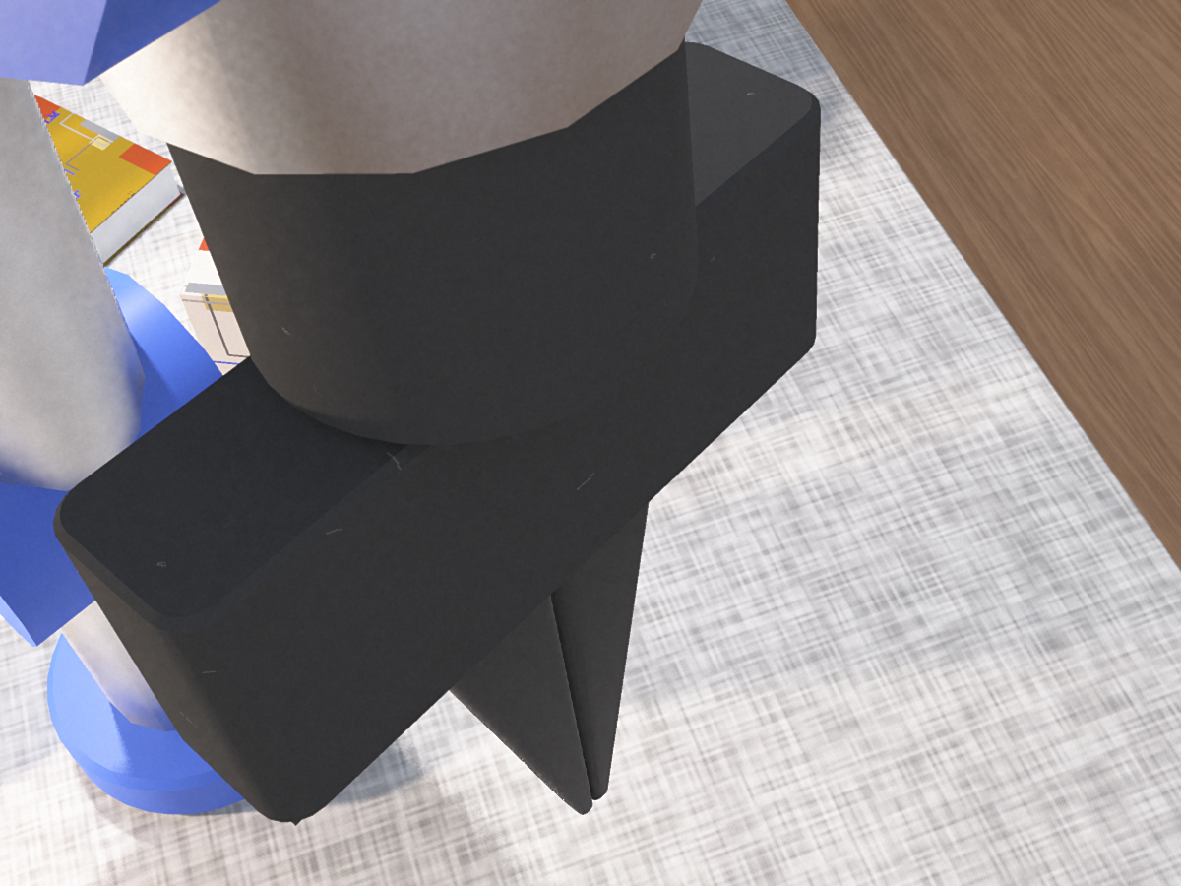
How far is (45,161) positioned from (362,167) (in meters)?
0.31

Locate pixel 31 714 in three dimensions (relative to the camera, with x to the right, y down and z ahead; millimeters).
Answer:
(-273, 132, 722)

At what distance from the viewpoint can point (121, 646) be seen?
610mm

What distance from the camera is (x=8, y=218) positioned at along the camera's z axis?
419mm

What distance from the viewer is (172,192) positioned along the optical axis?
923mm

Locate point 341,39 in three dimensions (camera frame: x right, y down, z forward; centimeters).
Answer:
(-2.4, -3.9, 14.3)

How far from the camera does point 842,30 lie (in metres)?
2.35

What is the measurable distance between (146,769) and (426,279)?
0.55 m

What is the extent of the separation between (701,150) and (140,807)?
0.55 metres

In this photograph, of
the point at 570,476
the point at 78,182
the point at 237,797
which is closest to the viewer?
the point at 570,476

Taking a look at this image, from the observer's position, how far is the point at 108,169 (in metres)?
0.91

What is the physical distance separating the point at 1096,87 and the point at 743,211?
86.66 inches

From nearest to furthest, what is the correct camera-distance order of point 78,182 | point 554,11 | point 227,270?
point 554,11 → point 227,270 → point 78,182

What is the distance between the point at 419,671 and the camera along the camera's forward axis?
0.23 metres

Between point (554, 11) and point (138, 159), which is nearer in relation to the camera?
point (554, 11)

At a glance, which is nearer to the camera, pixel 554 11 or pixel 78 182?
pixel 554 11

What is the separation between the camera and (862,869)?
65.7 cm

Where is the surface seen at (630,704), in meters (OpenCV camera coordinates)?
(0.019, 0.125, 0.710)

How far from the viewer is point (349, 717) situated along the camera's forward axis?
0.718ft

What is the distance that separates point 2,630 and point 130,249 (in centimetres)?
26.4

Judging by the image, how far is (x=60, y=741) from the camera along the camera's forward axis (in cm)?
71.3

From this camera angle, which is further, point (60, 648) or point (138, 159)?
point (138, 159)
